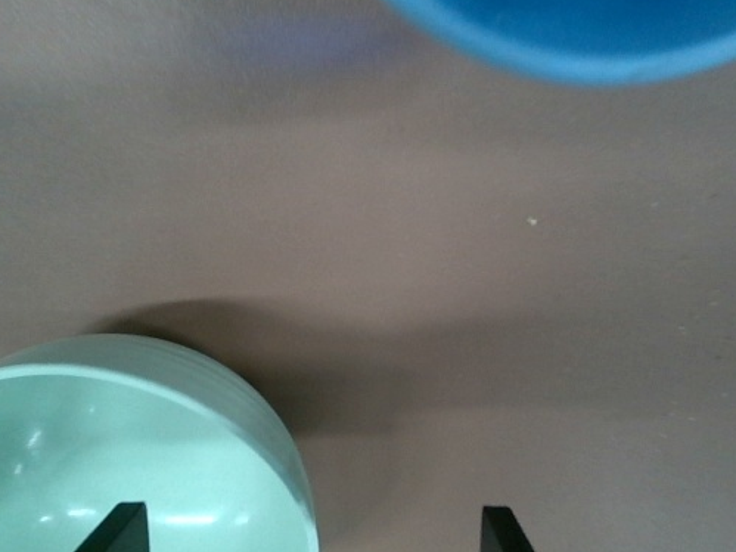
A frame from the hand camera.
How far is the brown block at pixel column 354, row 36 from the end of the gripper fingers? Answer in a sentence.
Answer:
I don't see any brown block in this image.
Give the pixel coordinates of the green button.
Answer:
The camera can't see the green button from here.
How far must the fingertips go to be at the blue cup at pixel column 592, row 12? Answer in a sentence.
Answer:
The distance from the fingertips to the blue cup at pixel column 592, row 12 is 0.14 m.
